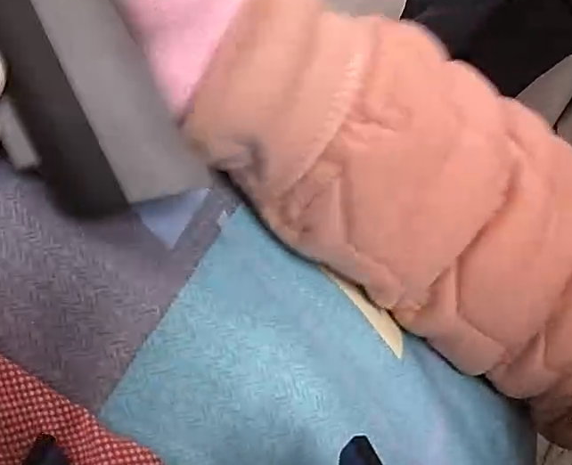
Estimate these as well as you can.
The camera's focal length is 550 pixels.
> What's the z-distance of point (437, 224) from the camera (meters)? Leave out the unit.
0.17
> Could you check which is nearer to the camera, point (464, 365) or point (151, 440)?
point (151, 440)
> Is point (524, 440) nearer to the camera than point (380, 105), or the other way round?
point (380, 105)
> depth of point (132, 28)
Give it in meters. Leave out the unit.
0.13
> How far does point (254, 181) lie from the point of view of this shot (meters)? Leave out the unit.
0.18
